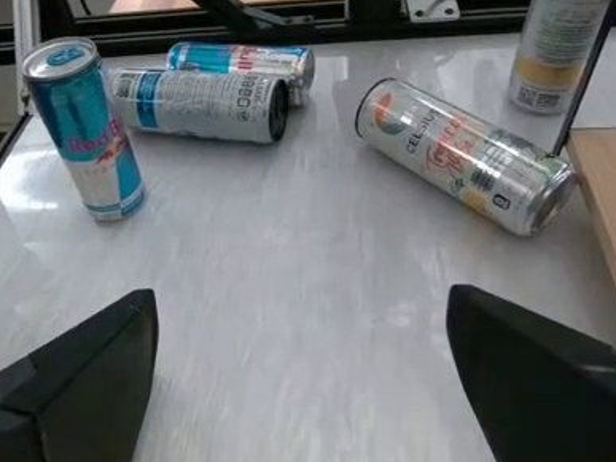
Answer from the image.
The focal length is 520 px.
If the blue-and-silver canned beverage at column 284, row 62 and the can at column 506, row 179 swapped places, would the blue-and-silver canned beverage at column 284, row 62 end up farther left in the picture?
no

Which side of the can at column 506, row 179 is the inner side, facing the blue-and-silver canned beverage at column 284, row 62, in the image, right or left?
left

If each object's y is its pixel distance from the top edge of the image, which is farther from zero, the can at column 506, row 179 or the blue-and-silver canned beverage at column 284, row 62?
the can

